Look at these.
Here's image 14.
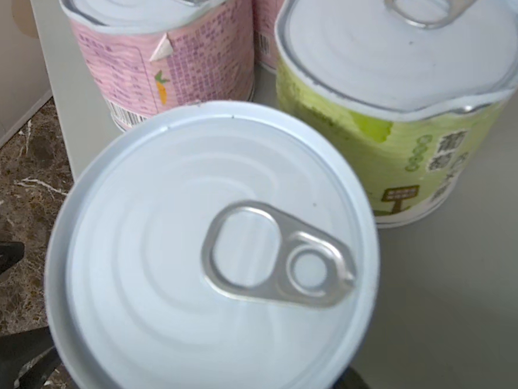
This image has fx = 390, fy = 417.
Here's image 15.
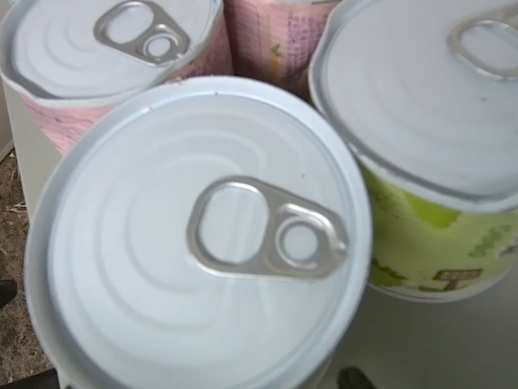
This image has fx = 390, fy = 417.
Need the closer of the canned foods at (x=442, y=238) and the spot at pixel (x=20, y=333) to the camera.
The canned foods at (x=442, y=238)
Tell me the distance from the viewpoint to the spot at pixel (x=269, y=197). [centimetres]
8.8 centimetres
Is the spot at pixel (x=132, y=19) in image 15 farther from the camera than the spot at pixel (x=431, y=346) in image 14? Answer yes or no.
No
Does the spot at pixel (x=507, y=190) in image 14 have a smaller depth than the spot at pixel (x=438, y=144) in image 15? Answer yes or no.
No
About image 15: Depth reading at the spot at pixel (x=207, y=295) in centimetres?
8.0 centimetres
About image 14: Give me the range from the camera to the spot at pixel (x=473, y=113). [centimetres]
10.8 centimetres
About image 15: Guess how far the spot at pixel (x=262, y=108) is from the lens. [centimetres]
9.8 centimetres
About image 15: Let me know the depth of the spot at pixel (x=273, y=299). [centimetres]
7.9 centimetres
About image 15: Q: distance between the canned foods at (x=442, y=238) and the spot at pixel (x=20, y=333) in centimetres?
54.1 centimetres
